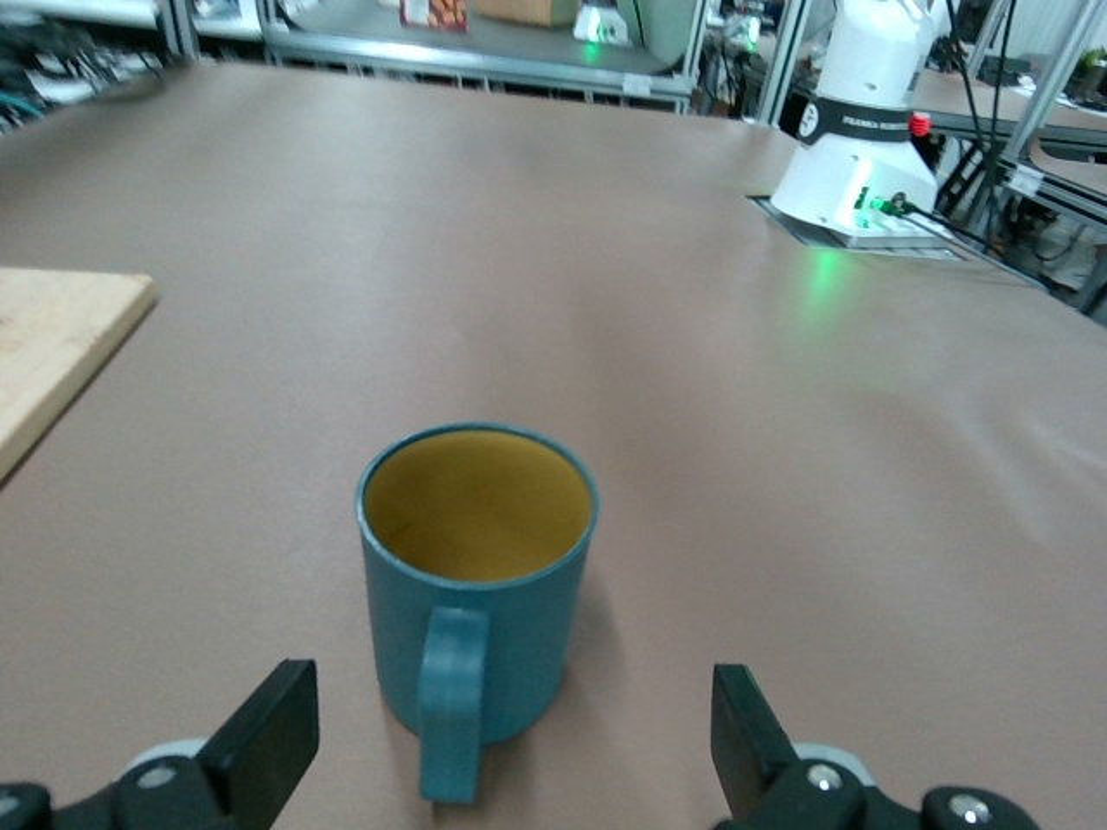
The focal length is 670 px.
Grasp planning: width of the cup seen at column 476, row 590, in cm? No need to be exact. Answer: 7 centimetres
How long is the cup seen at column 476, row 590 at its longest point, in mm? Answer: 119 millimetres
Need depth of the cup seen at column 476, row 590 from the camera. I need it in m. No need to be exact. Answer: 0.20 metres
